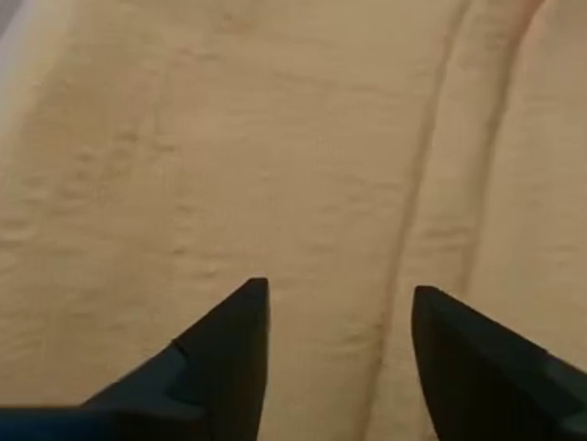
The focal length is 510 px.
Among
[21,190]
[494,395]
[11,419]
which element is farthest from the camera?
[21,190]

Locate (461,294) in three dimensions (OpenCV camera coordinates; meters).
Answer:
(0.046, 0.020, 0.141)

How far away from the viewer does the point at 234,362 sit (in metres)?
0.07

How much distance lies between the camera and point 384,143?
0.16 metres

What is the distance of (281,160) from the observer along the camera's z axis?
152 mm

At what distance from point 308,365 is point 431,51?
0.12 meters

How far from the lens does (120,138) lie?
0.15 metres

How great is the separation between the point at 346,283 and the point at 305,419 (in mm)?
36

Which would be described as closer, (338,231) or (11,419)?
(11,419)

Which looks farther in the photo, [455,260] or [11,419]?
[455,260]

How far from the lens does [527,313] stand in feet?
0.47

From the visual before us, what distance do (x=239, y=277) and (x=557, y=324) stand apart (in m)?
0.09

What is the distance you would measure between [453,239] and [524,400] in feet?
0.29

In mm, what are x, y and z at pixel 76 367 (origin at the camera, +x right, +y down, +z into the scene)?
(-52, 35, 122)

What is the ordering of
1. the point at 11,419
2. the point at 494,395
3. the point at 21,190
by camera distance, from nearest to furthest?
the point at 11,419 → the point at 494,395 → the point at 21,190

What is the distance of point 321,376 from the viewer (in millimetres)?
125

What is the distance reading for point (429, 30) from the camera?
0.604 feet

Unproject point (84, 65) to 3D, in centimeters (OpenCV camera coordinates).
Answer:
(-6.6, -4.9, 15.9)

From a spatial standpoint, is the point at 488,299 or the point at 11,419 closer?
the point at 11,419

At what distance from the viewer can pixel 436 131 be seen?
0.540ft

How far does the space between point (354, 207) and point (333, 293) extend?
2.7cm

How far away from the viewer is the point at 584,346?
0.14 m

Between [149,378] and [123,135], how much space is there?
0.337ft
